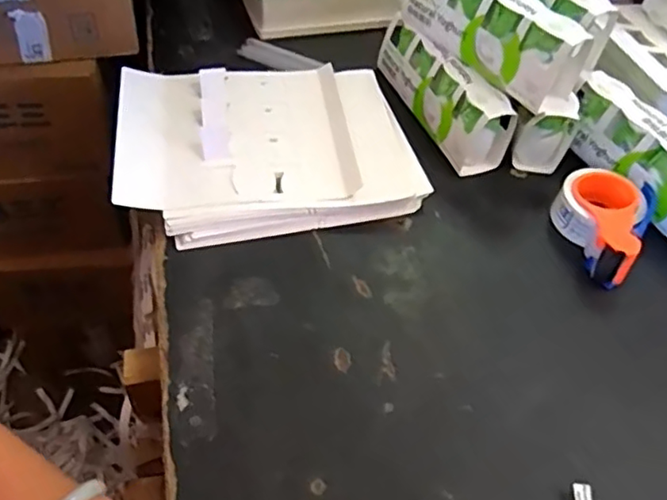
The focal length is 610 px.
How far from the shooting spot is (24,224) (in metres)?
1.10

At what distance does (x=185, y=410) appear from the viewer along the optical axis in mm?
597

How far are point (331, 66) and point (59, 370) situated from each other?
1.05 meters

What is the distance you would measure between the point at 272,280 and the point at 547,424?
1.089 ft

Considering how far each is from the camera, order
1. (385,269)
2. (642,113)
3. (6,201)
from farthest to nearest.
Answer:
(6,201) > (642,113) > (385,269)

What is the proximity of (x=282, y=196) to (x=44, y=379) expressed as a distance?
105.5cm

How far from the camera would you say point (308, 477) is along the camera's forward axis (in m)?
0.57

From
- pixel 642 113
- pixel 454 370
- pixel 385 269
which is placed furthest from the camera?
pixel 642 113

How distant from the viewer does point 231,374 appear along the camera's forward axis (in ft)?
2.06

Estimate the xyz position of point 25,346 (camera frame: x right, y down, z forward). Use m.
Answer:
(-0.775, 0.244, 1.473)

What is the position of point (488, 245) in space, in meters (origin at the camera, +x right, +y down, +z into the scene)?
(0.195, -0.005, 0.783)

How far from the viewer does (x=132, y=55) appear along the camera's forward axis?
95.7 cm

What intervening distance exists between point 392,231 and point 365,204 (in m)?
0.05

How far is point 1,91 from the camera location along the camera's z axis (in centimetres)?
92.5

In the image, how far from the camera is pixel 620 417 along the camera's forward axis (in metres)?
0.64

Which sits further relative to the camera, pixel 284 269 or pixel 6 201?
pixel 6 201

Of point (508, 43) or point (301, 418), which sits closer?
point (301, 418)

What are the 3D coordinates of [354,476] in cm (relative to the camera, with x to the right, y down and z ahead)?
(1.9, 21.8, 57.7)

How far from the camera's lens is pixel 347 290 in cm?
70.7

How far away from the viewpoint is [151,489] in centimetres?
67.6

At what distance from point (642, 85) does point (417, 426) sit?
60.5 centimetres

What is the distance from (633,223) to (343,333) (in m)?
0.37

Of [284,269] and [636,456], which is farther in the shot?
[284,269]
